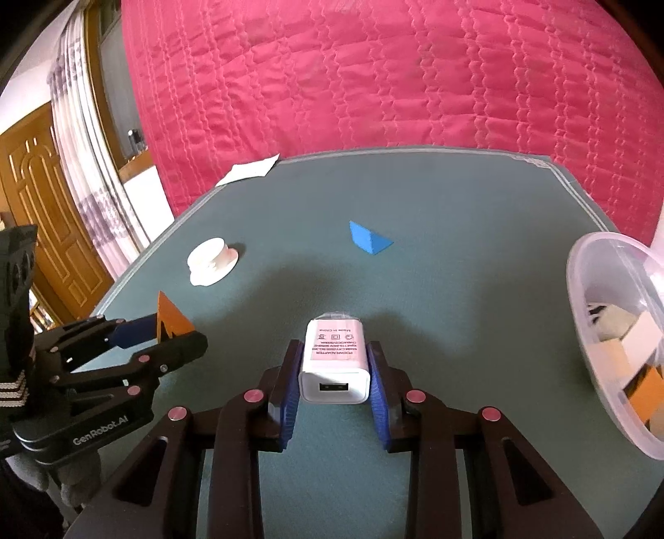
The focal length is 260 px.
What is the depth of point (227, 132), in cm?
56.9
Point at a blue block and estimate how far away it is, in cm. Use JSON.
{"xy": [367, 240], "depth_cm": 22.6}
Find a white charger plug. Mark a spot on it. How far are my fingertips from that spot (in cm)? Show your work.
Where the fingertips would meet: pixel (334, 350), depth ≈ 12.9 cm
White charger plug: pixel (335, 365), depth ≈ 9.8 cm
Forward = object depth - fingertip depth = 9.8 - 12.9 = -3.1 cm
Right of the fingertips ≈ 0.0 cm
Down from the fingertips ≈ -0.3 cm
Total distance = √(forward² + right² + down²) = √((-3.1)² + 0.0² + (-0.3)²) = 3.1 cm
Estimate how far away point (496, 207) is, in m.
0.255
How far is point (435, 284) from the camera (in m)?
0.194
